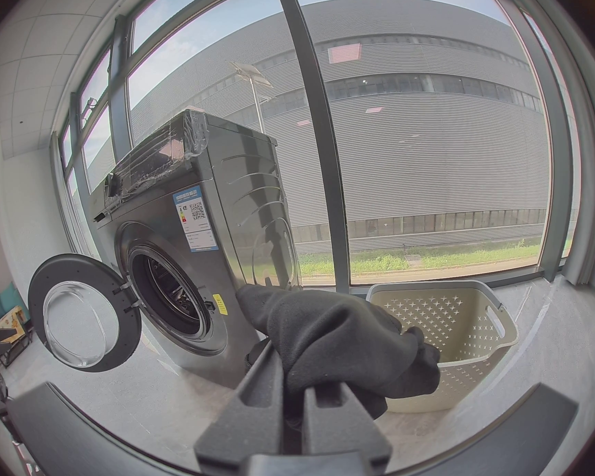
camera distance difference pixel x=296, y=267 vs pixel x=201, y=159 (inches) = 17
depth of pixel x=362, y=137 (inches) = 27
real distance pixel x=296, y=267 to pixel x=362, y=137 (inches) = 24
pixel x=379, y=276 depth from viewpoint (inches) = 37
